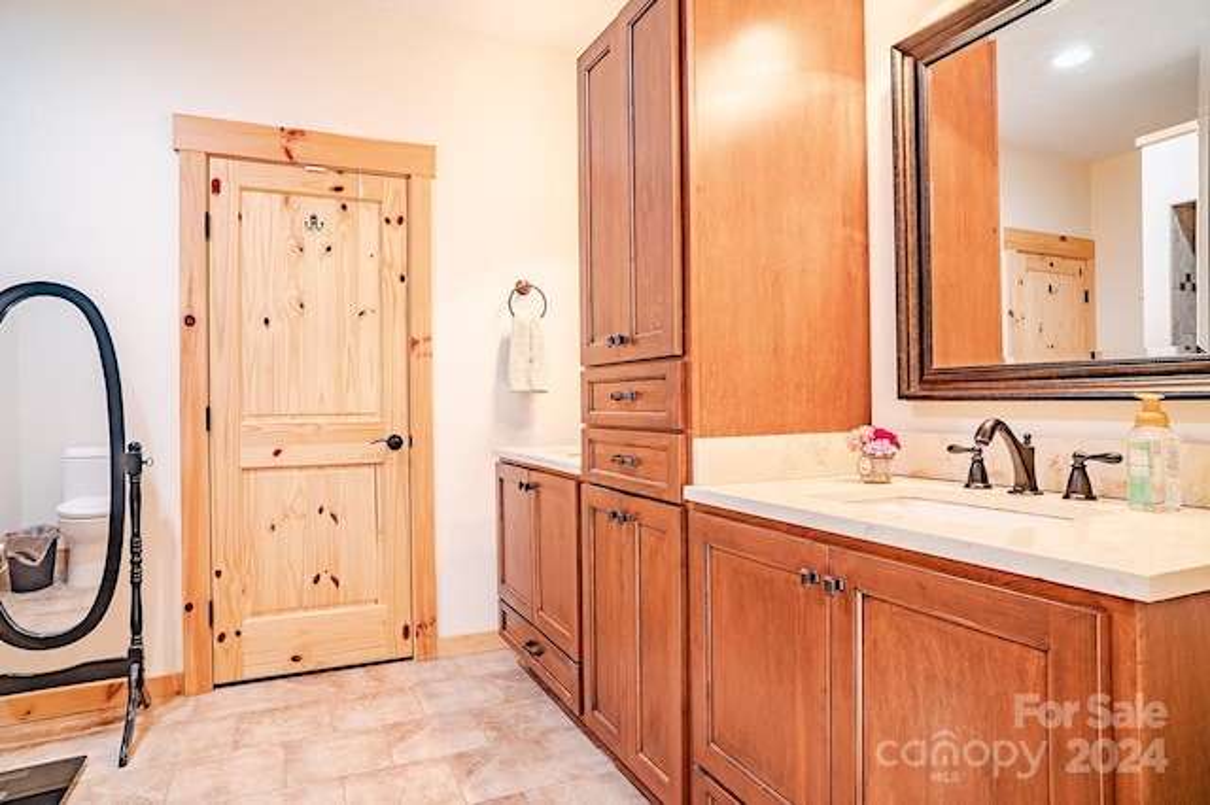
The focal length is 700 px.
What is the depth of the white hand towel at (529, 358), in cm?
324.8
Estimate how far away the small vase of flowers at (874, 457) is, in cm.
174.5
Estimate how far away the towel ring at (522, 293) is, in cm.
335.9
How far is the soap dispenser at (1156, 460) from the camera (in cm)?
125.5
